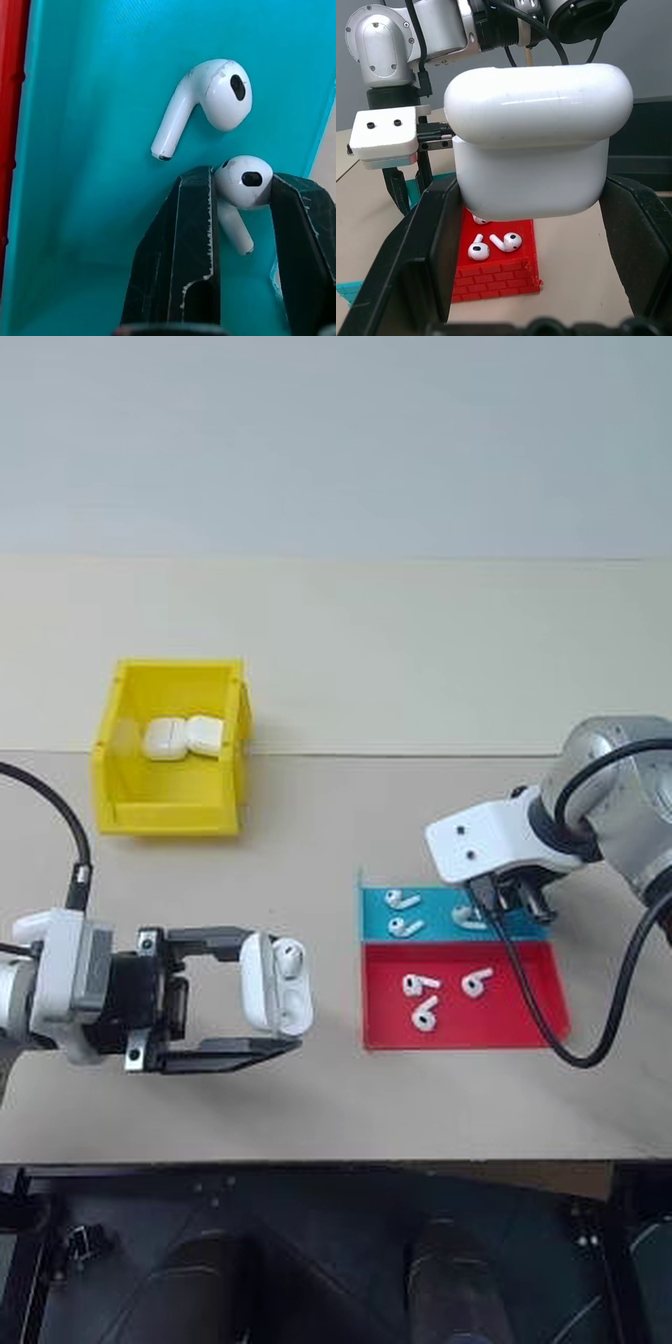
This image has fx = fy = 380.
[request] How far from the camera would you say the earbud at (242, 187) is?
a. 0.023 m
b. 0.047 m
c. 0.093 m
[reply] c
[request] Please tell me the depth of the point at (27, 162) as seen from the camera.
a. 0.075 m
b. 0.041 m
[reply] a
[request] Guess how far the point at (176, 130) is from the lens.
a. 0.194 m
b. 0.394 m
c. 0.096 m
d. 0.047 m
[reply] c
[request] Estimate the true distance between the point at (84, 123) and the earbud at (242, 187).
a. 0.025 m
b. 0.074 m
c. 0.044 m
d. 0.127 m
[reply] c
